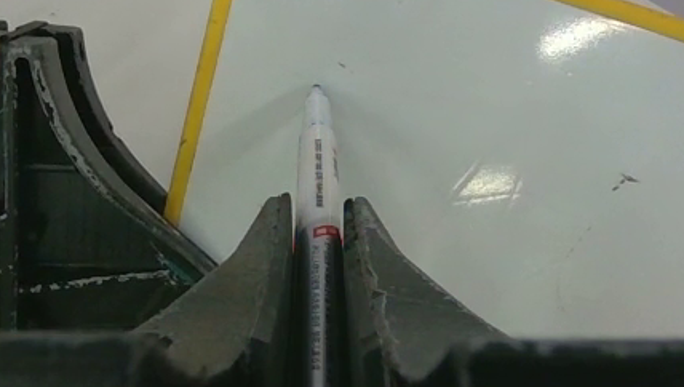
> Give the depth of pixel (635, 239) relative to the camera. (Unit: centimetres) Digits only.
20.5
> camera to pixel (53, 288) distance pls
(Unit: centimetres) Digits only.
21.8
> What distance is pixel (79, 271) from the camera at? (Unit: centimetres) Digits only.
21.9
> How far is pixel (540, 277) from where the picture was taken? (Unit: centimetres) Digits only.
21.9
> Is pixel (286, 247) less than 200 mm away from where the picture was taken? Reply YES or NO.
YES
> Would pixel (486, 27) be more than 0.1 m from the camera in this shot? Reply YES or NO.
YES
